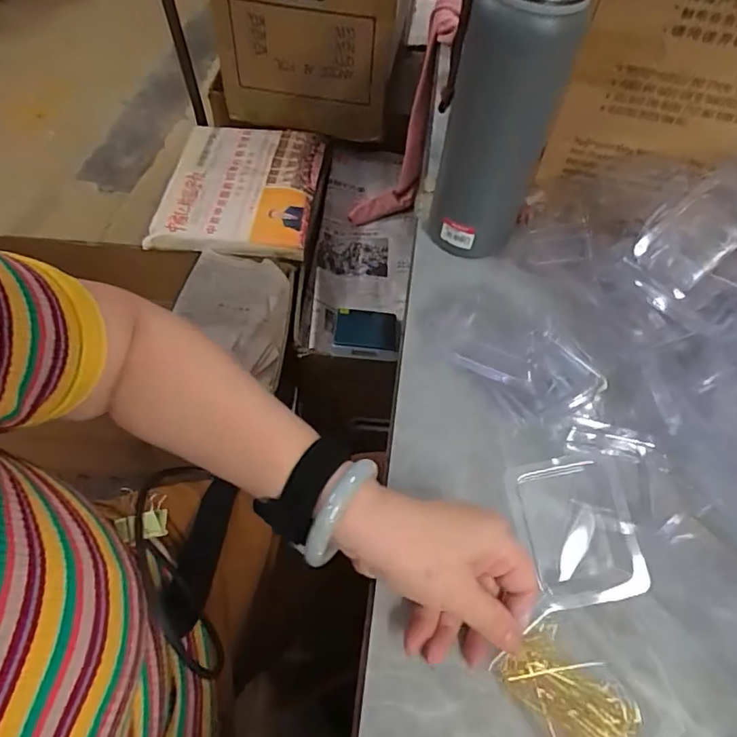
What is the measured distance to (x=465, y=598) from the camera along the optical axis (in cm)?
28.7

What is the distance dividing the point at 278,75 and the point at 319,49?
103 millimetres

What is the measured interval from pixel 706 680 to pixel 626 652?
0.051m

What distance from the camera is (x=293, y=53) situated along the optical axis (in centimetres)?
98.2

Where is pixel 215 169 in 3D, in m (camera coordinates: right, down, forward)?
(-0.296, -0.386, 1.022)

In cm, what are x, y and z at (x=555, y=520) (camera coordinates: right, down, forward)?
(13.2, 10.7, 37.3)

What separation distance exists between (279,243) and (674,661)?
803 millimetres

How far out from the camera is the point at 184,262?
95.8 centimetres

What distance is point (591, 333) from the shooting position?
17.41 inches

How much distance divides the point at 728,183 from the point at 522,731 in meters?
0.422

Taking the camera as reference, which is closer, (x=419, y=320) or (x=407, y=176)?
(x=419, y=320)

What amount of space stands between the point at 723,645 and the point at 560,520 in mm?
118

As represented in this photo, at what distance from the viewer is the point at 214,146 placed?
3.468 feet

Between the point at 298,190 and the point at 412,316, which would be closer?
the point at 412,316

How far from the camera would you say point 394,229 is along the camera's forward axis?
1072 mm

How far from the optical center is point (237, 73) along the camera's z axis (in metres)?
1.057

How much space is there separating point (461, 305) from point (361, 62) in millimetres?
729

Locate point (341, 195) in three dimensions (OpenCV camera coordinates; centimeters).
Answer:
(-5.9, -37.0, 112.7)

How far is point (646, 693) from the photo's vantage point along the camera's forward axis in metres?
0.313

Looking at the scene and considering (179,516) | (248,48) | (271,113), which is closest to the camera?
(179,516)

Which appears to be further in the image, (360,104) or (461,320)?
(360,104)

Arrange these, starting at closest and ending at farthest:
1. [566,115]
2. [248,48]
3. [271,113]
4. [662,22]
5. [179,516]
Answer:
[662,22]
[566,115]
[179,516]
[248,48]
[271,113]

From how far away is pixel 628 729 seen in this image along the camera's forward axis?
290 mm
